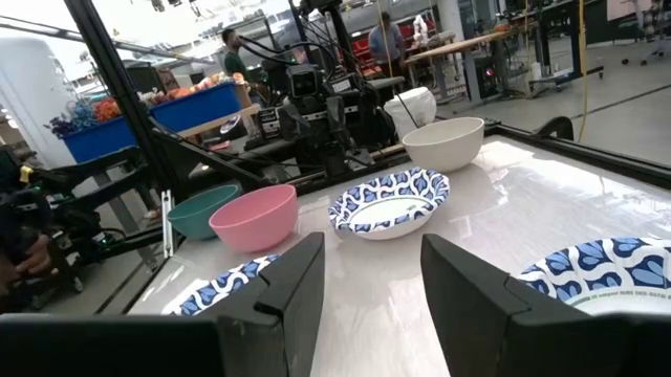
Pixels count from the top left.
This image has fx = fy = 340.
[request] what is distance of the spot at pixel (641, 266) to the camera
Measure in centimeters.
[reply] 25.5 centimeters
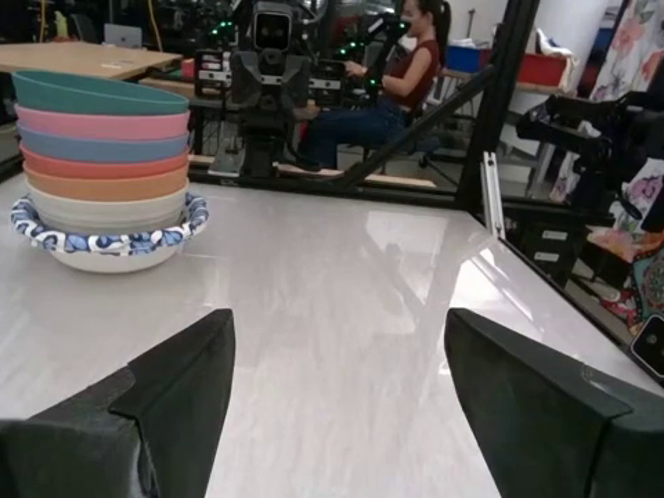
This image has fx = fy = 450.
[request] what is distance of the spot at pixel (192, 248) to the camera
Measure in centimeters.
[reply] 55.8 centimeters
